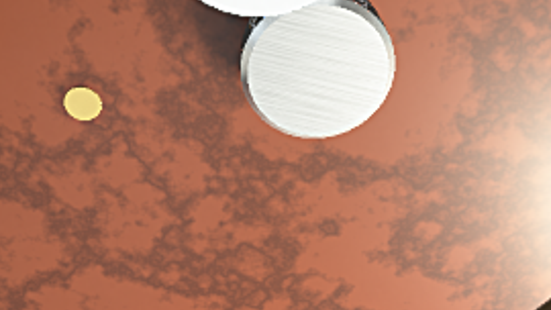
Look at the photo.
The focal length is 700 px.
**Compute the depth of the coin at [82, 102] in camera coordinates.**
0.426m.

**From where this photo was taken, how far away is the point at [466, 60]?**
0.424m.

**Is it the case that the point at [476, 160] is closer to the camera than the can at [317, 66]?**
No.

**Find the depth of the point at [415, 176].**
0.464m.

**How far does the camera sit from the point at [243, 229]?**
0.481m.

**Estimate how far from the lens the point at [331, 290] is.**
0.511m.

